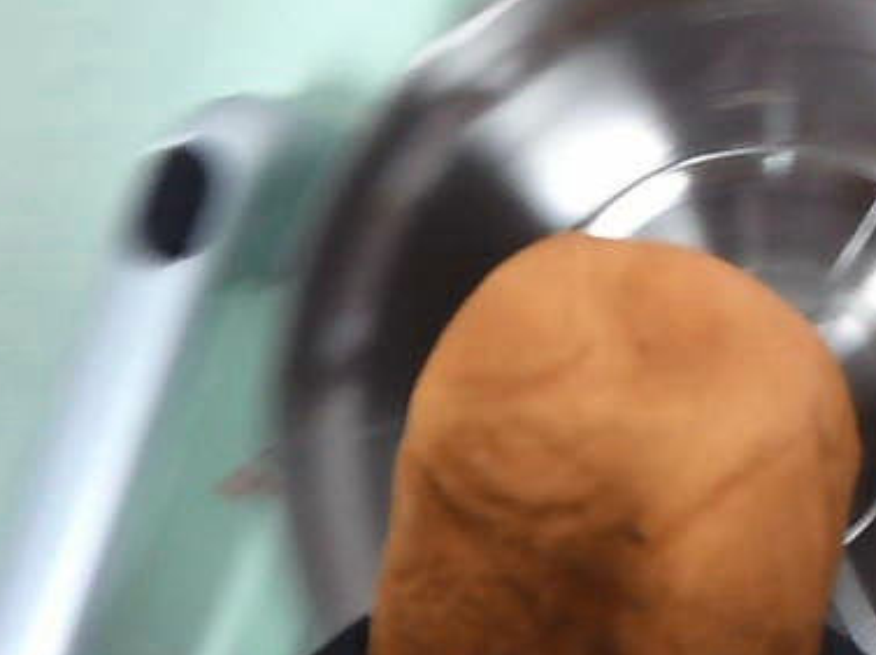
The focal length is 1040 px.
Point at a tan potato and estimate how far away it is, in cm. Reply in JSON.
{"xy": [628, 461], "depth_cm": 10.2}
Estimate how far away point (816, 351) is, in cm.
11.0
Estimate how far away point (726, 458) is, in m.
0.101
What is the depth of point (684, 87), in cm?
18.3
